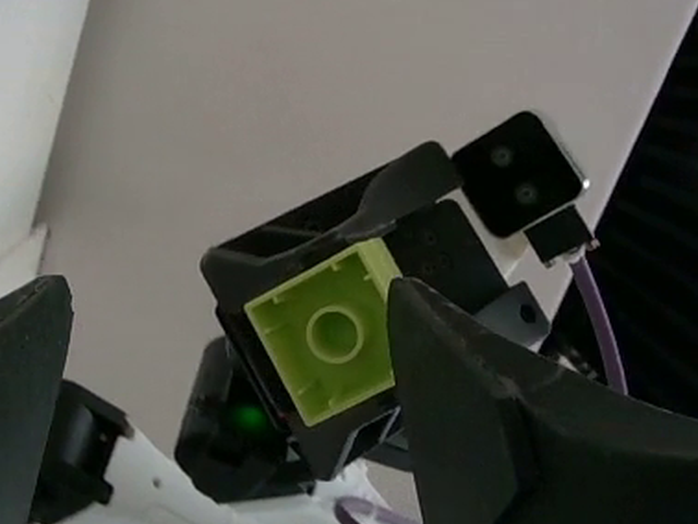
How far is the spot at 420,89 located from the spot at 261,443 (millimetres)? 443 millimetres
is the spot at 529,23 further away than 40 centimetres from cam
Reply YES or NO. YES
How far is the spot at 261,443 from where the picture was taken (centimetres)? 35 centimetres
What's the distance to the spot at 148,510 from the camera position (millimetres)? 453 millimetres
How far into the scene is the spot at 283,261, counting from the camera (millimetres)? 192 millimetres
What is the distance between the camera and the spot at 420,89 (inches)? 27 inches
